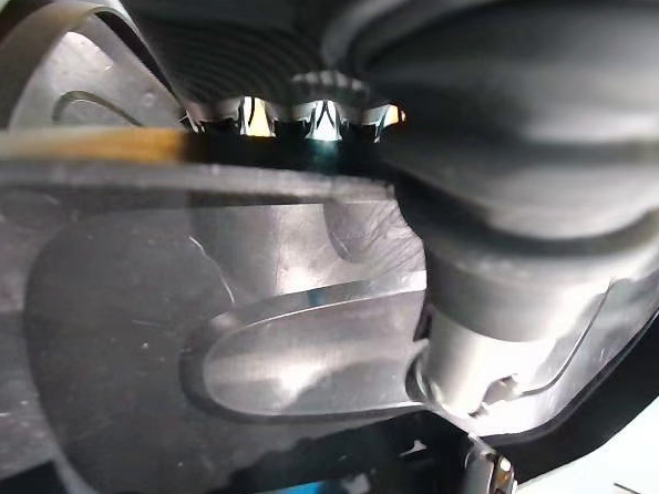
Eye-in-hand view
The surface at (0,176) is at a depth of 79 mm.
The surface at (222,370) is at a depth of 122 mm.
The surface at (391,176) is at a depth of 82 mm.
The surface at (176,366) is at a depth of 116 mm.
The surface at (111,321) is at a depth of 103 mm.
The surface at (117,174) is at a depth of 82 mm.
